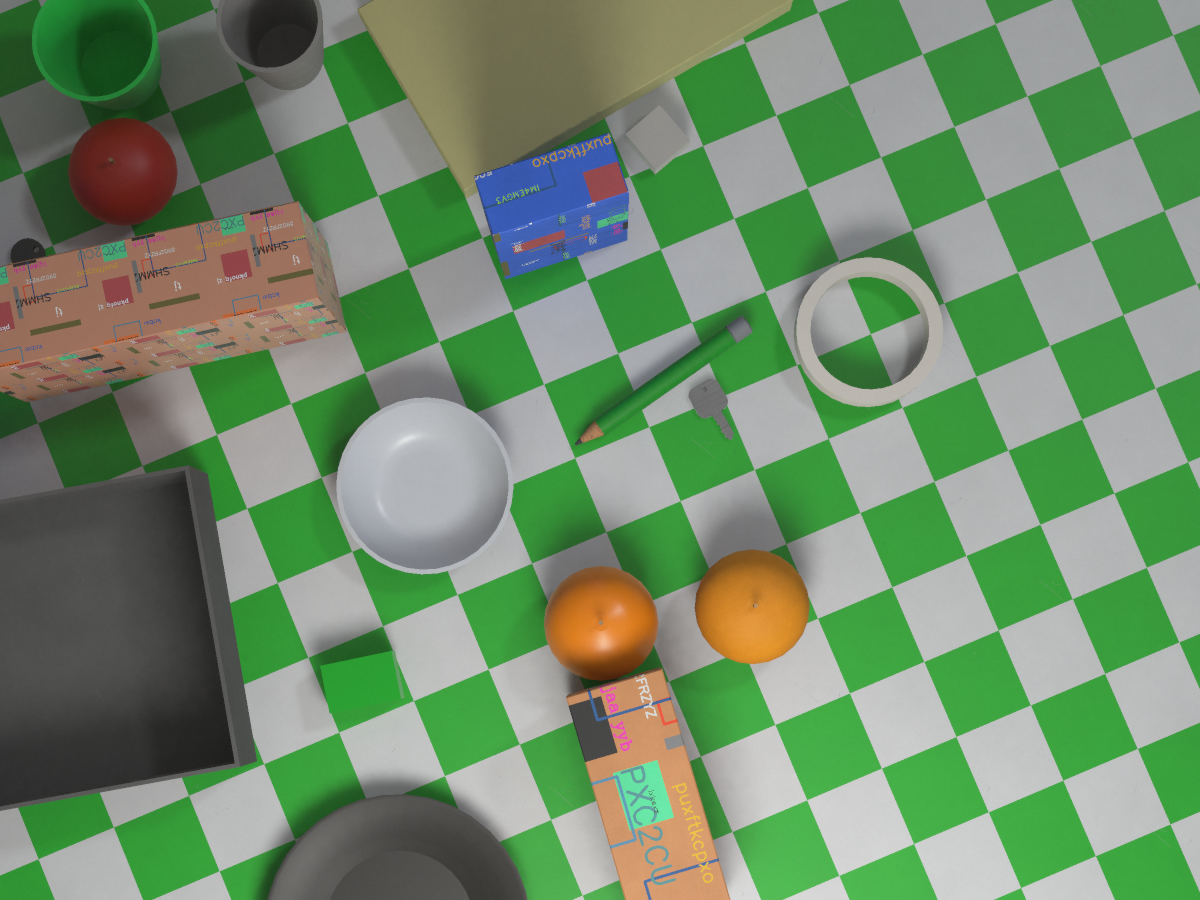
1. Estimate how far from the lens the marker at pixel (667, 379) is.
5.4 feet
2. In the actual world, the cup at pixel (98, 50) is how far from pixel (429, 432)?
1.1 feet
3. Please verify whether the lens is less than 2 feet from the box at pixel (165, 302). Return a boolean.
False
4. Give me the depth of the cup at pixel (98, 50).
5.5 feet
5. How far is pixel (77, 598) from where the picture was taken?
5.5 feet
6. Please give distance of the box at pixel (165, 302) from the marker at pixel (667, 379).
1.1 feet
